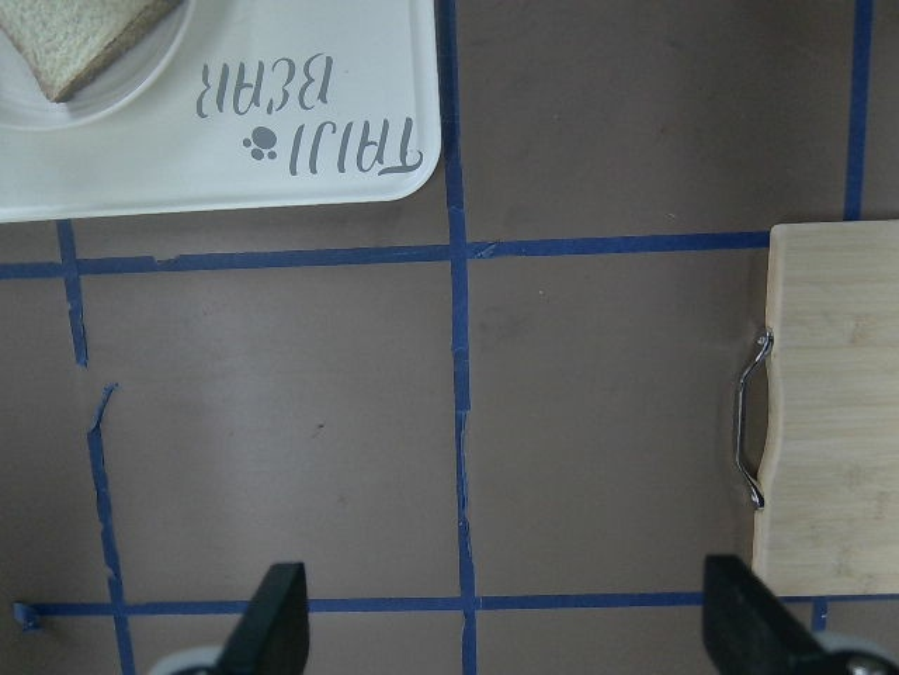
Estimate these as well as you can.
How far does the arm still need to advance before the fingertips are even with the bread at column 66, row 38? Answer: 23.6cm
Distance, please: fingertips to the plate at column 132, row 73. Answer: 37.3cm
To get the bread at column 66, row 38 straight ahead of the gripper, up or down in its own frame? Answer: Up
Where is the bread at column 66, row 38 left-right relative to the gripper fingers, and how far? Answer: Left by 23.7cm
